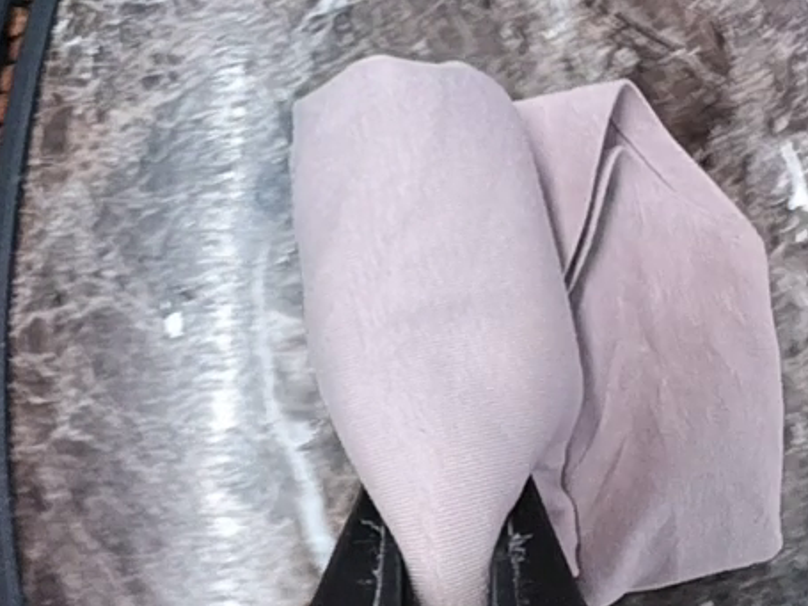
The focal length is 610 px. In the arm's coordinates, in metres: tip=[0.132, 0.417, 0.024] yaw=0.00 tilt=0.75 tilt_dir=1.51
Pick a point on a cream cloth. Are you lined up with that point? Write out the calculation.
Cream cloth: pixel (538, 292)
Going straight down, the gripper lands at: (443, 522)
Gap right in the image ≈ 0.011 m
Gap up in the image ≈ 0.036 m
Image right, in the arm's axes = (cos(yaw), sin(yaw)) = (cos(0.00), sin(0.00)) = (1.000, 0.000)
Image up, in the arm's axes = (-sin(yaw), cos(yaw)) = (0.000, 1.000)
Move = gap right × image right + gap up × image up = 0.011 × (1.000, 0.000) + 0.036 × (0.000, 1.000) = (0.011, 0.036) m
Target = tip + move = (0.132, 0.417) + (0.011, 0.036) = (0.143, 0.453) m
Distance to move = √(0.011² + 0.036²) = 0.038 m
Lined up (within 0.02 m)? 0.038 ≥ 0.02, so no
